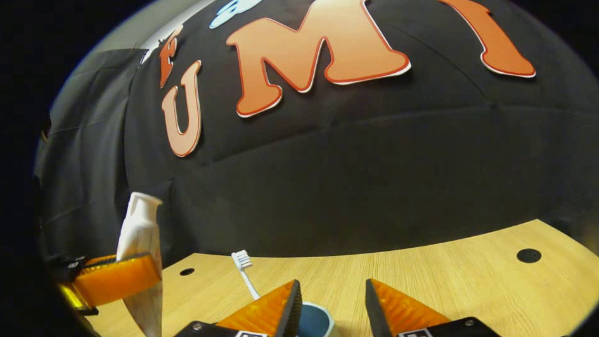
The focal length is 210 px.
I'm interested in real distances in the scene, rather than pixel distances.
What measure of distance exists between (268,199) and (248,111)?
235mm

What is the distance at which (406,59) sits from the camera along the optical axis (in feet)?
0.91

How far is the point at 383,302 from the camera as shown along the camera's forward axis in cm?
8.8

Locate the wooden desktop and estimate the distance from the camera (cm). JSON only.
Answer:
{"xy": [460, 292], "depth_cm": 15.9}

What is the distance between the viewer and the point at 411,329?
5.5 centimetres

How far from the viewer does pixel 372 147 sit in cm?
34.4

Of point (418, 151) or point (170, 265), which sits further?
point (170, 265)

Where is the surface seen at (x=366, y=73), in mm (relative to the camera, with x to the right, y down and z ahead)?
(110, -200, 315)

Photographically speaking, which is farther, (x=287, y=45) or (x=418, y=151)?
(x=287, y=45)

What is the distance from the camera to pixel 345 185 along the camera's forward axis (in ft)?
1.25

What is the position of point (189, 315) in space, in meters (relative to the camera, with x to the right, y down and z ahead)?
(-0.227, 0.292, 0.237)

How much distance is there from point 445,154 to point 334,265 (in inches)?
13.16

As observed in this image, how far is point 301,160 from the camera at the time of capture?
407 mm

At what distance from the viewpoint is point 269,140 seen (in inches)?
16.87

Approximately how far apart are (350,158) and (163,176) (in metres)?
0.65

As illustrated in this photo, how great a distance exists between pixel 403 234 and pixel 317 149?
0.26 metres

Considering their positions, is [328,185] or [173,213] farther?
[173,213]

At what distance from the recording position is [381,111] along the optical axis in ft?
1.06
